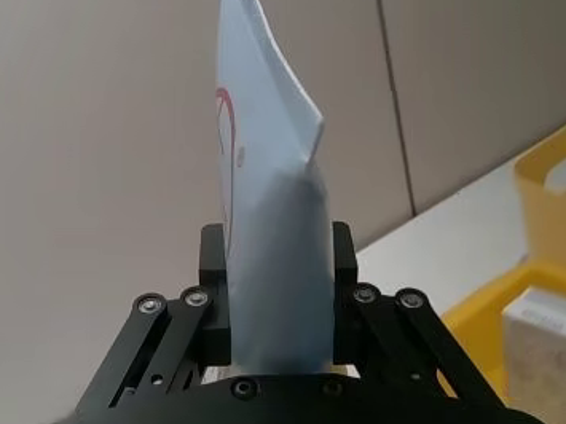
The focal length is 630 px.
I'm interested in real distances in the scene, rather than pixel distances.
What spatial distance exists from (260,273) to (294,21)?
45.3cm

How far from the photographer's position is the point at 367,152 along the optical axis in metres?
0.643

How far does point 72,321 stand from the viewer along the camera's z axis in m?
0.505

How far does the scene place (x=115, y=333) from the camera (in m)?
0.532

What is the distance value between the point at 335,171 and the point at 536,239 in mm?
200

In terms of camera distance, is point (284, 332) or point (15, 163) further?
point (15, 163)

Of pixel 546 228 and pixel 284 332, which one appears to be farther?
pixel 546 228

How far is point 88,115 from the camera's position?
0.463m

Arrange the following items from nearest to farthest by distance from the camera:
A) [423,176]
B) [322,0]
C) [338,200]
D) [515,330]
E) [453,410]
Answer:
1. [453,410]
2. [515,330]
3. [322,0]
4. [338,200]
5. [423,176]

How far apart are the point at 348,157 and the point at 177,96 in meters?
0.201

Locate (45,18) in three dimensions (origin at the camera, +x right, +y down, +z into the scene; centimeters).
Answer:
(-16.8, -13.7, 42.7)

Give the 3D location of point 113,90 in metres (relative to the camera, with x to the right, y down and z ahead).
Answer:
(-0.130, -0.094, 0.470)

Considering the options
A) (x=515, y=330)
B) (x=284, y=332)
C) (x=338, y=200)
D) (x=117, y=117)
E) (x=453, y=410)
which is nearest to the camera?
(x=453, y=410)

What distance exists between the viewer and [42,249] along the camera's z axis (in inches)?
18.54

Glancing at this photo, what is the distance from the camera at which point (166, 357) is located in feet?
0.452

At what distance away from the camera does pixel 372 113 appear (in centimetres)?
63.1

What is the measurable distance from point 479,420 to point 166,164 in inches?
16.83

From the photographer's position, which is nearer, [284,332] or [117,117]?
[284,332]

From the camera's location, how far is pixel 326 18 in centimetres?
56.6

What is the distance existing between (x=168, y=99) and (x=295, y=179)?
0.402m

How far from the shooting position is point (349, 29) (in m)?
0.585

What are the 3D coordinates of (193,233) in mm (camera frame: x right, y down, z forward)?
(-78, 18, 549)

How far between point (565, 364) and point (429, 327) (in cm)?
27.3
